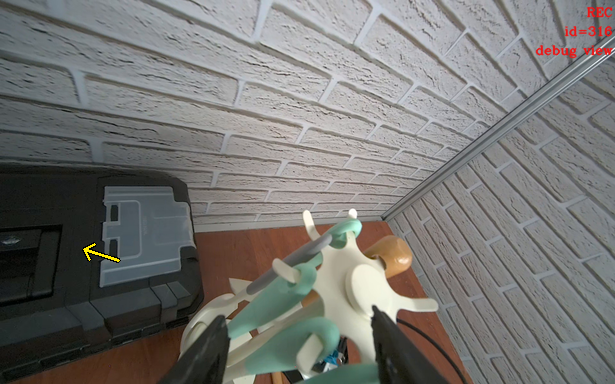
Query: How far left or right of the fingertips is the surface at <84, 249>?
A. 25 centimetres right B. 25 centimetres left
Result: B
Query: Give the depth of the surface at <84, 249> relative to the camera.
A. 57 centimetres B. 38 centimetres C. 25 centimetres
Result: C
